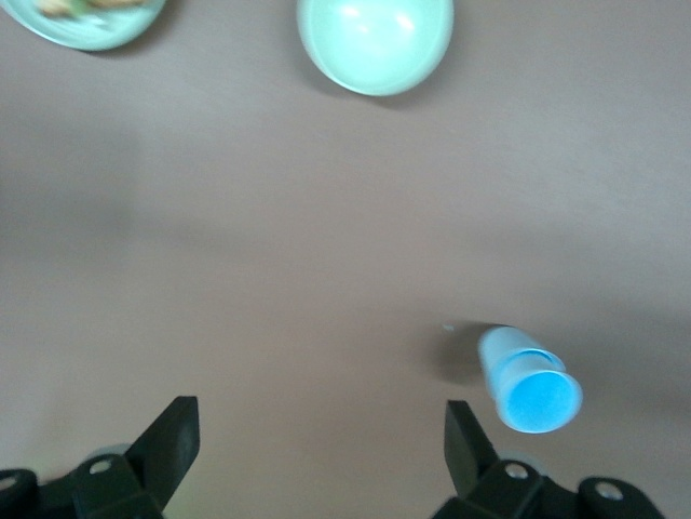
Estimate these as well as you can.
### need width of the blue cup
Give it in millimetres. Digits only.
77

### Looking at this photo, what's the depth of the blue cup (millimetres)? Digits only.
425

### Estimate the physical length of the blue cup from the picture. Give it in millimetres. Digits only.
134

